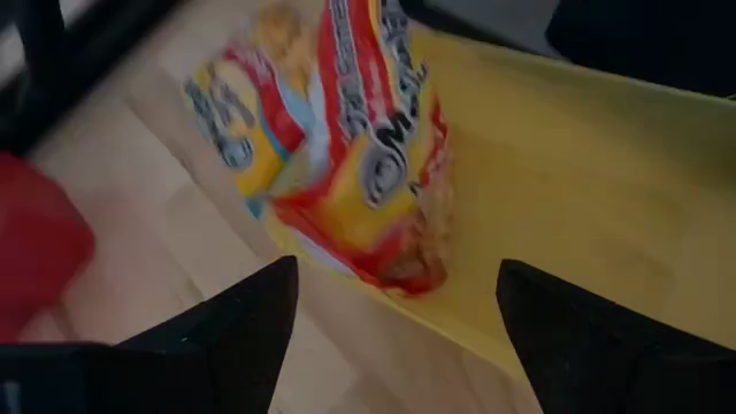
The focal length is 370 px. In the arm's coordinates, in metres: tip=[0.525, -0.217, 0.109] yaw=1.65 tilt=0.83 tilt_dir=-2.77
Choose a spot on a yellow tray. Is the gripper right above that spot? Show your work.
Yellow tray: pixel (552, 150)
Spot straight below the gripper: (448, 323)
Gap right in the picture: about 0.069 m
Gap up in the picture: about 0.093 m
Picture right, in the arm's axes = (cos(yaw), sin(yaw)) = (cos(1.65), sin(1.65)) = (-0.079, 0.997)
Picture up, in the arm's axes = (-sin(yaw), cos(yaw)) = (-0.997, -0.079)
Move = gap right * picture right + gap up * picture up = 0.069 * (-0.079, 0.997) + 0.093 * (-0.997, -0.079) = (-0.098, 0.061) m
Goal = tip + move = (0.525, -0.217) + (-0.098, 0.061) = (0.427, -0.156) m
Length of the move = sqrt((-0.098)^2 + 0.061^2) = 0.115 m
Lined up (within 0.02 m)? 0.115 >= 0.02, so no
